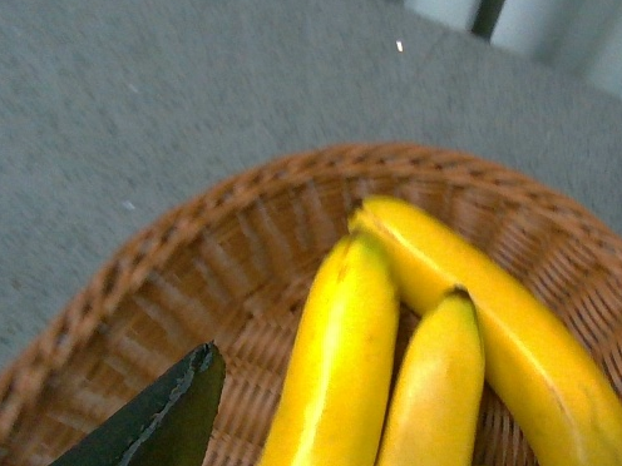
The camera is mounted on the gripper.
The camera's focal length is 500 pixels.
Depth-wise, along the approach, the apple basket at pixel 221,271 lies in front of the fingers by 0.111 m.
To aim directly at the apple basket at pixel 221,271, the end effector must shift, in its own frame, down.
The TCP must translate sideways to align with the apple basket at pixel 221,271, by 0.077 m to the left.
